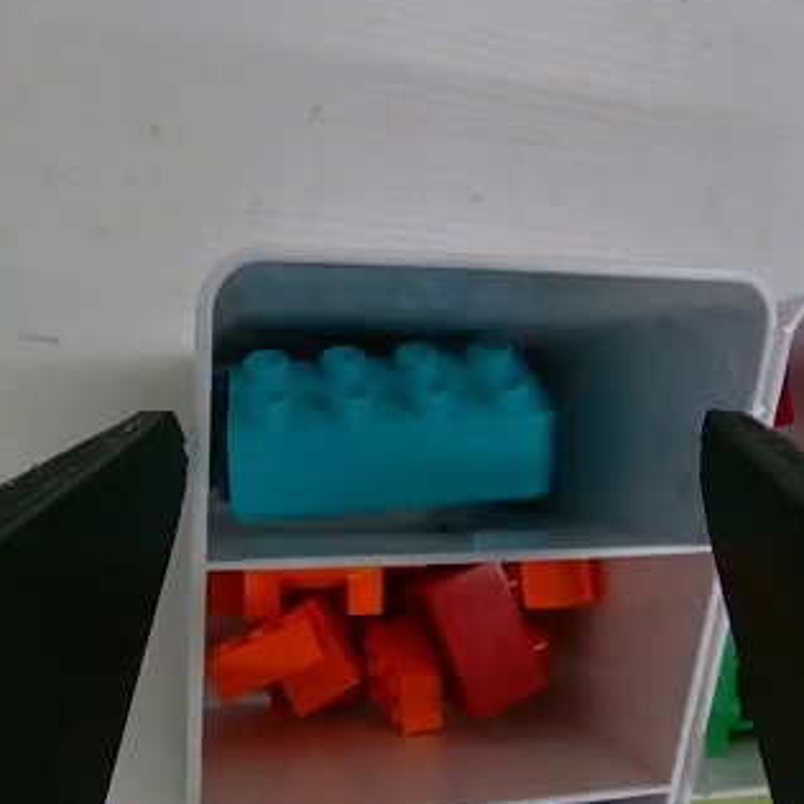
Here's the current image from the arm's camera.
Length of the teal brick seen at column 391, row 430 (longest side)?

0.069 m

